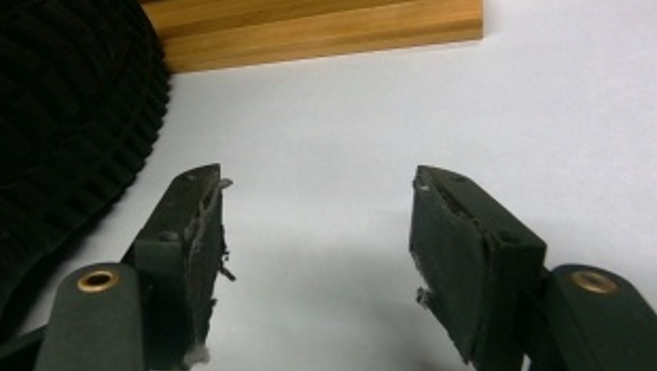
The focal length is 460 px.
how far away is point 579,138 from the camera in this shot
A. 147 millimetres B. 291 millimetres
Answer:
A
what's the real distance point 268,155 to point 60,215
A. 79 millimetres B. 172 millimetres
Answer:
A
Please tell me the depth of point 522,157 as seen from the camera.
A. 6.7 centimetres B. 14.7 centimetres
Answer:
B
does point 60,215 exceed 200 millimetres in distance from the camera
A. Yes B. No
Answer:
B
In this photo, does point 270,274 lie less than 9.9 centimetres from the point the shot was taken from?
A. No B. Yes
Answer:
A
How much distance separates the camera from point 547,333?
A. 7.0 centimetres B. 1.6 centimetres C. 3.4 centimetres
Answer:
A
